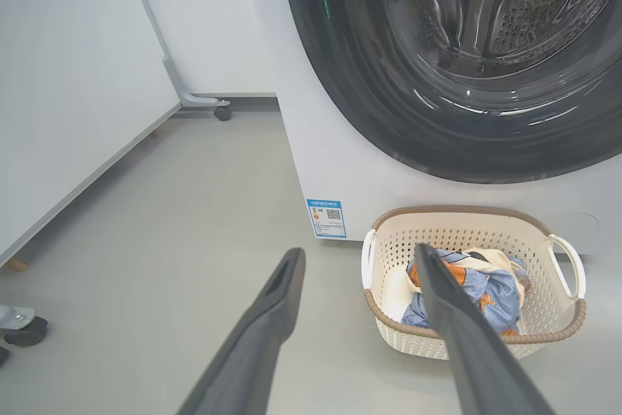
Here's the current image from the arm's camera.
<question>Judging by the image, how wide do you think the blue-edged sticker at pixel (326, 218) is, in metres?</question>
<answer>0.066 m</answer>
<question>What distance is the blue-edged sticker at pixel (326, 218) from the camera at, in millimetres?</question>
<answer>564 mm</answer>
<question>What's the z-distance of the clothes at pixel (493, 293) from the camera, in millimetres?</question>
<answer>424 mm</answer>
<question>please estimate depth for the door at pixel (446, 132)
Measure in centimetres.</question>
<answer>37.1 cm</answer>
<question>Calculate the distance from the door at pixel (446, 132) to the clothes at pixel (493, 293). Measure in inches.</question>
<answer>9.8 in</answer>
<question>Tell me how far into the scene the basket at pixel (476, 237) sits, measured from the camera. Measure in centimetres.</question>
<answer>51.1 cm</answer>
